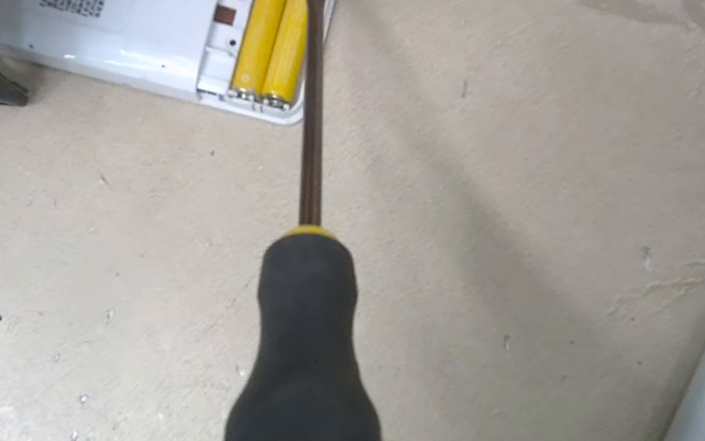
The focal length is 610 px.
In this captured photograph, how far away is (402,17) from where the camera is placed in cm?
21.7

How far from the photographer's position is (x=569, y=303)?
207 mm

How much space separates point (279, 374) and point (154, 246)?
0.13 metres

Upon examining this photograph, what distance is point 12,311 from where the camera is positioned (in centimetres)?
19.4

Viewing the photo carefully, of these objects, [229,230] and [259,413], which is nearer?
[259,413]

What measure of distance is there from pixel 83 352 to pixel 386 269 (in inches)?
4.01

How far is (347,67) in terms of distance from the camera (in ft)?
0.70

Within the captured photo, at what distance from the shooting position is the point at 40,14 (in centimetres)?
19.0

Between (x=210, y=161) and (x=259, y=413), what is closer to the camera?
(x=259, y=413)

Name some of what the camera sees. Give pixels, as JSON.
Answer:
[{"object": "screwdriver", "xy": [308, 372]}]

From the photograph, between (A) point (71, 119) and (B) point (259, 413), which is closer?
(B) point (259, 413)

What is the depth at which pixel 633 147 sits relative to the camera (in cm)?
21.6

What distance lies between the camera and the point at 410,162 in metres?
0.21

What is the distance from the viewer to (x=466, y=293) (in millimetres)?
205

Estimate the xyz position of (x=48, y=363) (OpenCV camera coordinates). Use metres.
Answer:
(-0.099, 0.043, 0.193)

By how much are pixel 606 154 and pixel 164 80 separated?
0.490ft

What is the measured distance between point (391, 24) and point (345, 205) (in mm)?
63

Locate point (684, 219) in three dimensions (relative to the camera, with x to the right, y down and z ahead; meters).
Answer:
(0.108, -0.001, 0.213)
